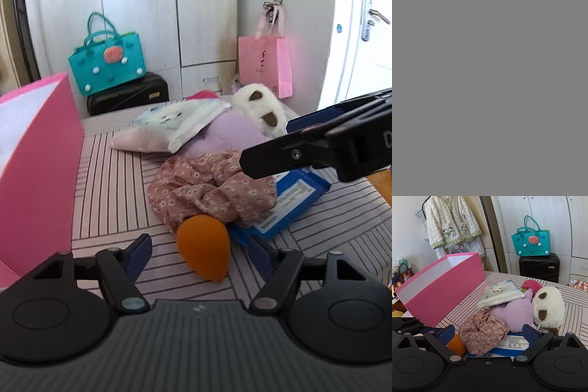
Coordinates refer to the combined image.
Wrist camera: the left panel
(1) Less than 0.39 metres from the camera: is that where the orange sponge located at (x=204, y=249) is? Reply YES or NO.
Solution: YES
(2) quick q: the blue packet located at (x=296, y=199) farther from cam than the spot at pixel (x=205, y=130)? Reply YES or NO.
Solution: NO
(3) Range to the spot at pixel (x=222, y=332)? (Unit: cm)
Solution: about 4.7 centimetres
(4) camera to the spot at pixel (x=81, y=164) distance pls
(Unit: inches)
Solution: about 10.8 inches
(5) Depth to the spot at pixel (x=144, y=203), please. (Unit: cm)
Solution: about 22.7 centimetres
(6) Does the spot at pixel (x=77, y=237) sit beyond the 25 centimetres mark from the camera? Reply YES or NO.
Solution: NO
